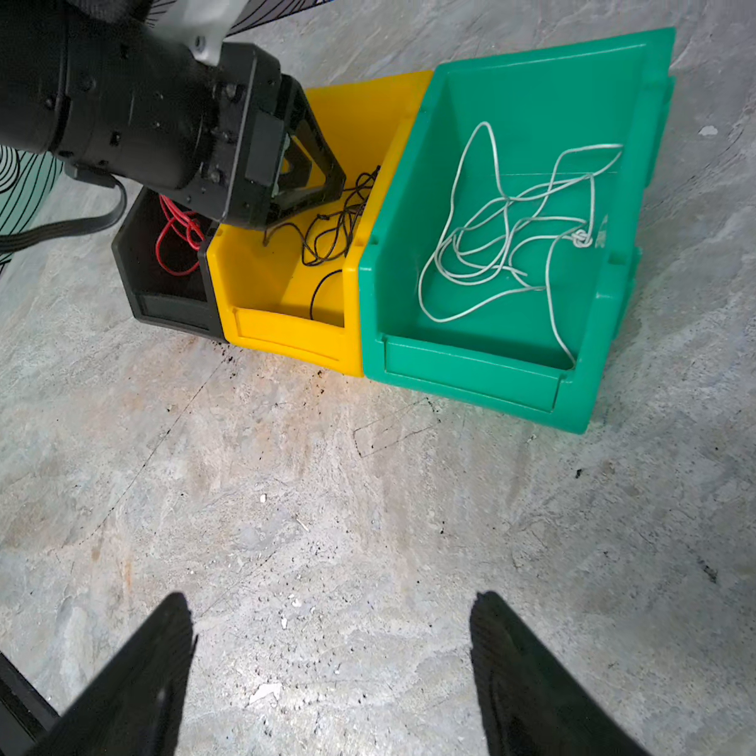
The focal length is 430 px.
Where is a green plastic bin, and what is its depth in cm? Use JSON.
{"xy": [589, 92], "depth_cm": 22.8}
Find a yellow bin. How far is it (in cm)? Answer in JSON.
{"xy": [266, 285], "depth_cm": 33.5}
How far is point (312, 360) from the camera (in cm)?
27.9
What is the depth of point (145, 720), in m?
0.07
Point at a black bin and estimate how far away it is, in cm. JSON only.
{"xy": [169, 300], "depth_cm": 35.0}
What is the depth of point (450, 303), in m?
0.28
